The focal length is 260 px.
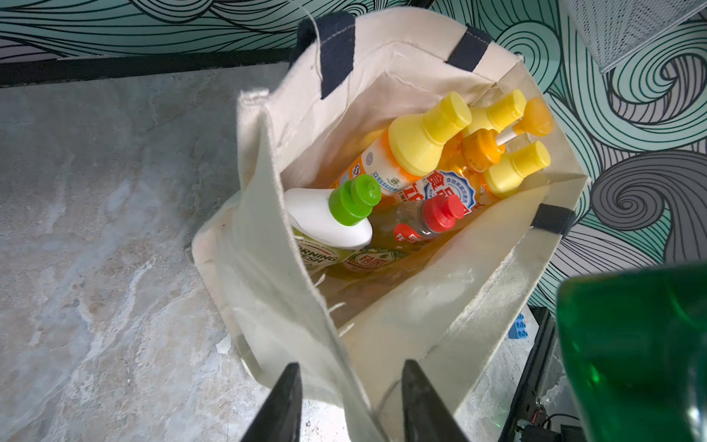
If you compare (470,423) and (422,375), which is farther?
(470,423)

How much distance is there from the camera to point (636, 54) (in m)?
0.410

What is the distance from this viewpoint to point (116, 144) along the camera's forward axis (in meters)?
0.278

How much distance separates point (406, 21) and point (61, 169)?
341 millimetres

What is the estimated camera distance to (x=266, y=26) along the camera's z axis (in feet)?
1.370

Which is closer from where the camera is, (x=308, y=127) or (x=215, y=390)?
(x=308, y=127)

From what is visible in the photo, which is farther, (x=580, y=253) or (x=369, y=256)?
(x=580, y=253)

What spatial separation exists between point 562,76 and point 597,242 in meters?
0.321

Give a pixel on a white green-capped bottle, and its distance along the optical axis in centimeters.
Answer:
[326,223], 22.0 centimeters

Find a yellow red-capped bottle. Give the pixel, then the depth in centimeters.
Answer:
(427, 223), 23.4 centimeters

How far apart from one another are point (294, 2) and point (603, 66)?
47.3cm

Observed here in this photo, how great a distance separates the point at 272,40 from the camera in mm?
445

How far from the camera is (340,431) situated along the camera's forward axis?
0.313 meters

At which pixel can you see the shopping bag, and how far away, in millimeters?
(447, 291), 190 millimeters

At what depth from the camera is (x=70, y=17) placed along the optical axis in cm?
26.9

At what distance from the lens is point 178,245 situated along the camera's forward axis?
0.921ft

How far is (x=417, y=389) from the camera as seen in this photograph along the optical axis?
78 millimetres

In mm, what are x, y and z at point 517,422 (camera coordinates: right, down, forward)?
(296, 340, 466)

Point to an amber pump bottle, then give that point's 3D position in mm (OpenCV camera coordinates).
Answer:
(450, 187), at (93, -30, 248)

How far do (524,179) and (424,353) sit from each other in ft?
0.780

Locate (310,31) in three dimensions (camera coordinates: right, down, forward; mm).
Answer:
(-23, -95, 139)
